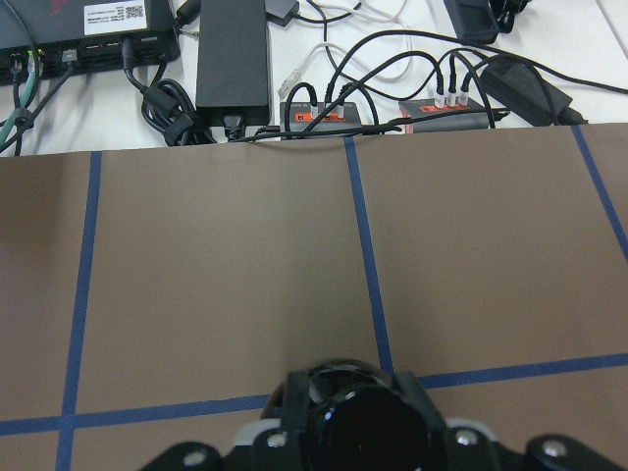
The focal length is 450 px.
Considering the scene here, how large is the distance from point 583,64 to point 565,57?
2.5 cm

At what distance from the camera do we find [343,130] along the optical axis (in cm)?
43.2

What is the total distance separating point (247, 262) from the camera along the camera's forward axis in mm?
393

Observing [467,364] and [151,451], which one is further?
[467,364]

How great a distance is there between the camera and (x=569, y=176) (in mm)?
451

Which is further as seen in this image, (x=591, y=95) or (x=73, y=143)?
(x=591, y=95)

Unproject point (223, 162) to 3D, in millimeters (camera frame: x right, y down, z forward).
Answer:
(-91, -69, 435)

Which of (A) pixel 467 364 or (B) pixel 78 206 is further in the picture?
(B) pixel 78 206

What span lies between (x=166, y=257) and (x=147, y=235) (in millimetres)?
28

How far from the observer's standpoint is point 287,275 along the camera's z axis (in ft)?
1.280

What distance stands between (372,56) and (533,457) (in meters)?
0.571

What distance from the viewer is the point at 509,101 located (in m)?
0.566

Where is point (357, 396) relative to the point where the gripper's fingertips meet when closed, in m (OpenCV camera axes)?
(0.001, -0.005, -0.012)

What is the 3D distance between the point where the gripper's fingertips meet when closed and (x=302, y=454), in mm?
42

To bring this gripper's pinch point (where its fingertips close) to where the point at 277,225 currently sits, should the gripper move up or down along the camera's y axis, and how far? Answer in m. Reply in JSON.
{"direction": "up", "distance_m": 0.067}

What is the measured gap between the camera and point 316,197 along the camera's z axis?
0.424m

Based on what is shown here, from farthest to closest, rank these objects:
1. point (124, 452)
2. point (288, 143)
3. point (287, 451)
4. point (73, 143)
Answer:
point (73, 143)
point (288, 143)
point (124, 452)
point (287, 451)

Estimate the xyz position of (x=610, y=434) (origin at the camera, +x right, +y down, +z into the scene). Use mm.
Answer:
(227, 155, 349)

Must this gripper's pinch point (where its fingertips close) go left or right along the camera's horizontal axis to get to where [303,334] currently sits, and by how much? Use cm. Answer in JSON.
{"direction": "left", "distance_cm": 2.4}

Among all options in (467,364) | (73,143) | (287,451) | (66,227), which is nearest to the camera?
(287,451)

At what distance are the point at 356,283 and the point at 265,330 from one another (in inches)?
3.42

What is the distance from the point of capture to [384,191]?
1.414 feet

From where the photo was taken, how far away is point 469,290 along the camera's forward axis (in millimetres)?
393

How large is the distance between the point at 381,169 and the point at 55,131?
1.248ft

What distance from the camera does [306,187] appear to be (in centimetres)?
42.8

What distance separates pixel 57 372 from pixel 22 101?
0.326 m

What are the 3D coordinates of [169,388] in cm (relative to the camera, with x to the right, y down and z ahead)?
(-11.4, 11.7, 34.6)
